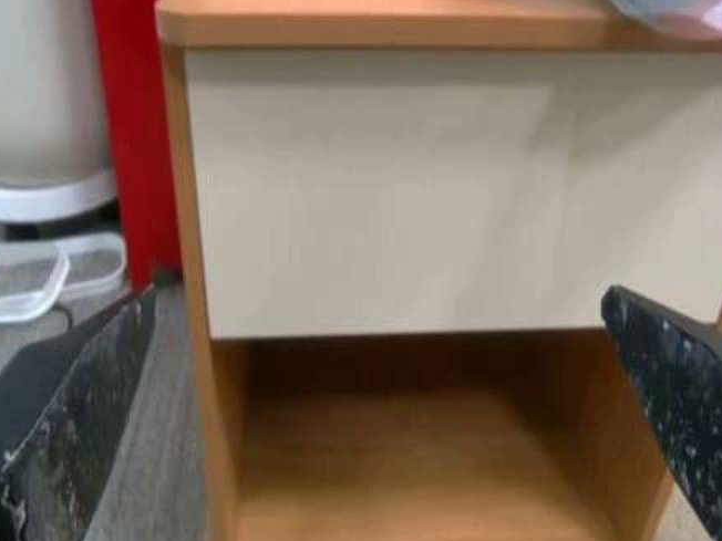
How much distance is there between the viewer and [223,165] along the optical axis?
0.312 metres

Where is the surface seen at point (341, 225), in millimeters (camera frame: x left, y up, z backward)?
(13, 21, -335)

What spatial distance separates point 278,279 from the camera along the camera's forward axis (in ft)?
1.136

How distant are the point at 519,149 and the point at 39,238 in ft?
3.068

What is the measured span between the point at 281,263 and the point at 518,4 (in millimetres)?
175

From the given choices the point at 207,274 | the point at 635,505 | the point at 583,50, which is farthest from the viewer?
the point at 635,505

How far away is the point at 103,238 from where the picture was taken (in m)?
0.964

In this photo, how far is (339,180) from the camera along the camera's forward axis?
1.061 ft

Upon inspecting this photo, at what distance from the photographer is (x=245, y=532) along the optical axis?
19.72 inches

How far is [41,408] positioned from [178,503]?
57.9 centimetres

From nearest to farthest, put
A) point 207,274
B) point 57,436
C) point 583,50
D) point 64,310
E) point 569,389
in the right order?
point 57,436 → point 583,50 → point 207,274 → point 569,389 → point 64,310

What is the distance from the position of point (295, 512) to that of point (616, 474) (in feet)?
1.025

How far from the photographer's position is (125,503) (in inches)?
23.62

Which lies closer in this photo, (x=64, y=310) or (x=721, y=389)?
(x=721, y=389)

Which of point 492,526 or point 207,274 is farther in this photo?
point 492,526

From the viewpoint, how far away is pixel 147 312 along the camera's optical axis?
116mm

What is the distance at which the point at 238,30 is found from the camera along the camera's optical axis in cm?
26.8

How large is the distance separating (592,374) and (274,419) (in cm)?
34.2

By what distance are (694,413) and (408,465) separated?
0.495 meters

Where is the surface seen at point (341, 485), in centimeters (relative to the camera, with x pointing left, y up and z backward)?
(2.1, -16.4, -54.8)

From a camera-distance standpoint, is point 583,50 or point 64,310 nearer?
point 583,50

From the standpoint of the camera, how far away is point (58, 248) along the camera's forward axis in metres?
0.933

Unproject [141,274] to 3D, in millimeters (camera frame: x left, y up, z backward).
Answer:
(368, -5, -884)
